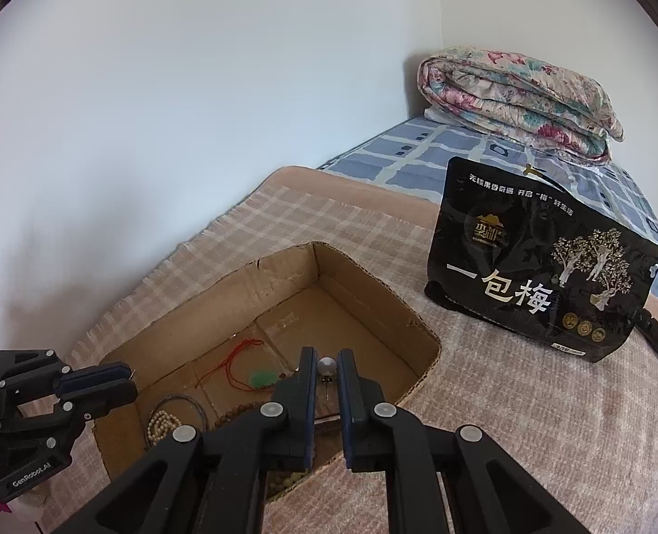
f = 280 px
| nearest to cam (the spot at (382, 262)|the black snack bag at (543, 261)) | black snack bag at (543, 261) |
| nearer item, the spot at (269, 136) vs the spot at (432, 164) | spot at (269, 136) |
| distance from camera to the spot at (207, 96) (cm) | 33.9 |
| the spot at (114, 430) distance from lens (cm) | 15.3 |
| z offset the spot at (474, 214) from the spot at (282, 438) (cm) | 14.7 |
